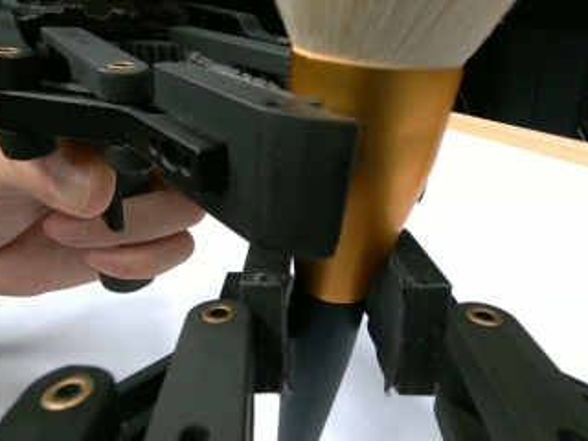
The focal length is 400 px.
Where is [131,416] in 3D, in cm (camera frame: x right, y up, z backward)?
(-2.5, -3.0, -6.1)

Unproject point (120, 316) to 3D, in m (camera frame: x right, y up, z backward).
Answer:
(-0.125, -0.070, -0.286)

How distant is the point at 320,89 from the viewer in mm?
70

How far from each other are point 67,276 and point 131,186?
0.191ft

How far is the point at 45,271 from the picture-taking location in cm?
16.3

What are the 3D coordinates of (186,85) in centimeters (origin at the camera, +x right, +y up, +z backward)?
(-1.7, 2.2, -6.4)

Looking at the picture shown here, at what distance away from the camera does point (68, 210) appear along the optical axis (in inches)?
3.78

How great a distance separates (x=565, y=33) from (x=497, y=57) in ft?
0.595

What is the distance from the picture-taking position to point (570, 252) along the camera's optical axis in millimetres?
273

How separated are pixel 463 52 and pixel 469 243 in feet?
0.842

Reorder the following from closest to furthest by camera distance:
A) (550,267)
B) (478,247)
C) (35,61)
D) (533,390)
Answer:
(533,390), (35,61), (550,267), (478,247)

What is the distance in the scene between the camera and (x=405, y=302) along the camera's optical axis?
6.9cm

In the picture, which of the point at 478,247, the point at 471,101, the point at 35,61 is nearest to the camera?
the point at 35,61

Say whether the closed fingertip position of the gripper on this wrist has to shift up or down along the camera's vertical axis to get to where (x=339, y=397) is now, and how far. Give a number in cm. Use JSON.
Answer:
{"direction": "down", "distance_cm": 8.7}

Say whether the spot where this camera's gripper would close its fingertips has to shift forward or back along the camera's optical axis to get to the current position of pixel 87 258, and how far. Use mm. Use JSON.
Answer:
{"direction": "forward", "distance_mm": 38}

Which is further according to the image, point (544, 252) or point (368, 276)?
point (544, 252)

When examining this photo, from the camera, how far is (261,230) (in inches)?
2.34

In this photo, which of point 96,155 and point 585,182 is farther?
point 585,182

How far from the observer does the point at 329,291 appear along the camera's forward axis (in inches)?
3.10

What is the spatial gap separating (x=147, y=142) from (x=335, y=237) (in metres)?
0.037

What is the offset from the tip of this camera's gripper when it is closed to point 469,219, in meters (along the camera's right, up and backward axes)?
(0.133, 0.007, -0.209)

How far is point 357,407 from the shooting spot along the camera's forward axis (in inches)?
8.04

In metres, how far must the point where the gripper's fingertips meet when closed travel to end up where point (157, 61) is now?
0.075

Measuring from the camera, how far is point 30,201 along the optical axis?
0.132 meters

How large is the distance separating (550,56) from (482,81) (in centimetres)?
20.0

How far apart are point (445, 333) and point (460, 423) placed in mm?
14

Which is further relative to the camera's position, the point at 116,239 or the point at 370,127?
the point at 116,239
